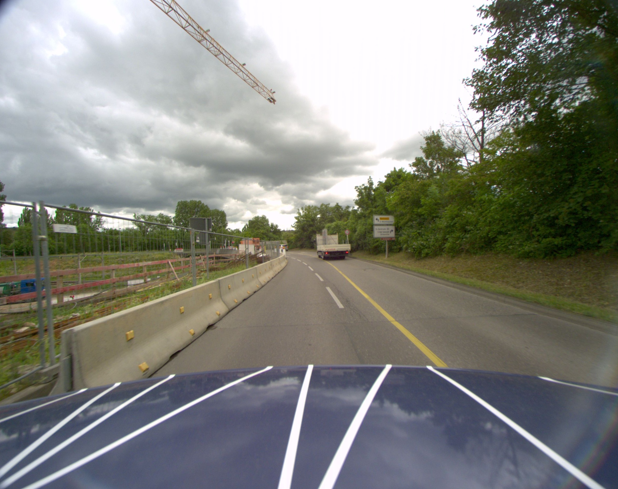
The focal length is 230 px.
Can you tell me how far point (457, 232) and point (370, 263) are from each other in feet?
23.2

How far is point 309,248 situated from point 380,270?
124 ft

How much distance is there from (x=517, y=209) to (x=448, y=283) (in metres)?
4.14

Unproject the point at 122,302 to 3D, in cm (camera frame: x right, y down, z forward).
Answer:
(-632, 197, 784)

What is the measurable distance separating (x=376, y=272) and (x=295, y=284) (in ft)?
17.5

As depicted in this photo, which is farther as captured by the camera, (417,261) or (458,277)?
(417,261)

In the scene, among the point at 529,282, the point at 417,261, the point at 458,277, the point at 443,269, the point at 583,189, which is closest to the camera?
the point at 583,189

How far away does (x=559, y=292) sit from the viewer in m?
5.84

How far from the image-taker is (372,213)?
26059mm

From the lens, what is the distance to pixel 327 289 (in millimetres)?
8735

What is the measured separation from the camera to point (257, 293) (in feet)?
27.2

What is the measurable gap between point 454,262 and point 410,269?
7.32 ft

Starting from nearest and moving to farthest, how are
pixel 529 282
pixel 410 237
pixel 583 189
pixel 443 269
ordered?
pixel 583 189 → pixel 529 282 → pixel 443 269 → pixel 410 237

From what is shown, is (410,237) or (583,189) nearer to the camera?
(583,189)

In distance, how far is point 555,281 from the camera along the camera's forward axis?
627cm

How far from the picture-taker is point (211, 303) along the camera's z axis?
5247 millimetres

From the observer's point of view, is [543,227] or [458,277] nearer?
[543,227]

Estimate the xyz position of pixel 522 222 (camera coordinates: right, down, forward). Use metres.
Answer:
(6.99, -0.70, 7.51)

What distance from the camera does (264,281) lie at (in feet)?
32.6

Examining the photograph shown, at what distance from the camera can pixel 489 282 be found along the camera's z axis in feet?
26.2

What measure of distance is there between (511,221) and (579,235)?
1.81m

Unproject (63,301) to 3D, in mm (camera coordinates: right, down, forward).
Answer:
(-32656, 7547, 30911)

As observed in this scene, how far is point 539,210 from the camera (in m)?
6.72
